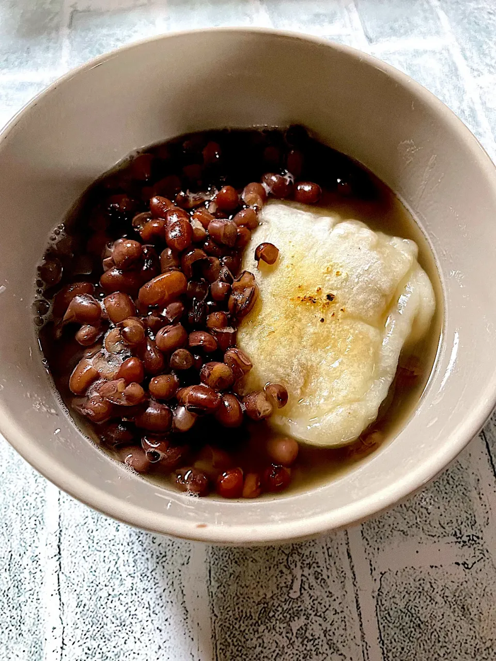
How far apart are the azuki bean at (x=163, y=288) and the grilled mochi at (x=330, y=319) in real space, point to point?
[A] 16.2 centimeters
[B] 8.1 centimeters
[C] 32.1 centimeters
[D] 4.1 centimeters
[D]
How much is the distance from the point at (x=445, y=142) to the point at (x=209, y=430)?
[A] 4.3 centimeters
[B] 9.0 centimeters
[B]
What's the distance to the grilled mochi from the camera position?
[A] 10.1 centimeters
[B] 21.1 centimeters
[B]
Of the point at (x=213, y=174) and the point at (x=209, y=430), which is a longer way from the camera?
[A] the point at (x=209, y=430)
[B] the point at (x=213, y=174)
[B]
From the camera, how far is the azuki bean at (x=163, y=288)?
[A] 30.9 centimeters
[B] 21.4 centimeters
[B]
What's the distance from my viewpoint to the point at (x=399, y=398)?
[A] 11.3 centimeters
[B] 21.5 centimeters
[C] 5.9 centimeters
[B]
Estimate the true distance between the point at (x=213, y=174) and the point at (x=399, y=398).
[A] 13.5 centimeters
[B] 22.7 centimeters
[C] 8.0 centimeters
[C]
